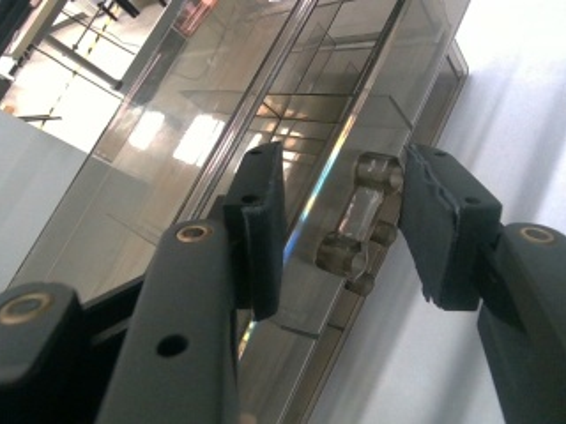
Operator: Please verify whether the lens is less than 1900 mm from pixel (0, 274). (yes/no)
Robot: yes
Operator: Where along the depth axis is pixel (11, 212), counting from the camera? Roughly is fine.
Robot: Somewhere near 1280 mm.
Operator: Measure pixel (207, 290) to pixel (0, 274), straight line. Roughly is fine.
Robot: Roughly 1520 mm.
Operator: Kindly provide the distance between pixel (435, 133) and pixel (538, 235). Roughly is fine.
Robot: They're about 131 mm apart.
Operator: Estimate how far from the lens pixel (538, 235) is. Roughly is fine.
Robot: It's roughly 73 mm from the lens.
Operator: Work out how far pixel (142, 329) is from the camera's viewpoint. Roughly is fine.
Robot: That's 60 mm.
